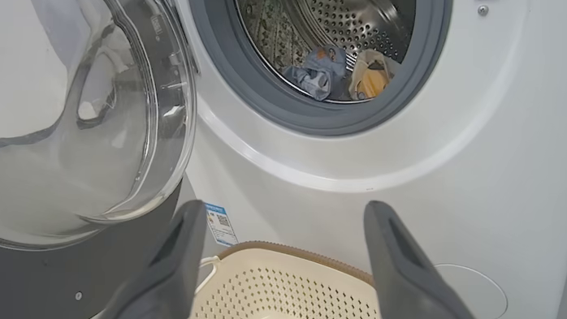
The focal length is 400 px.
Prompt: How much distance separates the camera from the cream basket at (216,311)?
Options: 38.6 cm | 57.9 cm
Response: 57.9 cm

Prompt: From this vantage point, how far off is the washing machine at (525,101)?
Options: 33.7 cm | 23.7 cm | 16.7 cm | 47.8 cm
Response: 33.7 cm

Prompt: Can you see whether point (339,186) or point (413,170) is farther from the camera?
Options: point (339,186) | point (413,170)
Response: point (339,186)

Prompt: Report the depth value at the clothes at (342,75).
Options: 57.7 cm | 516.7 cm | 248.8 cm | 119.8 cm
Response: 57.7 cm

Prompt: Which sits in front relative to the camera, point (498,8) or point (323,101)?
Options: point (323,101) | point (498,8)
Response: point (498,8)

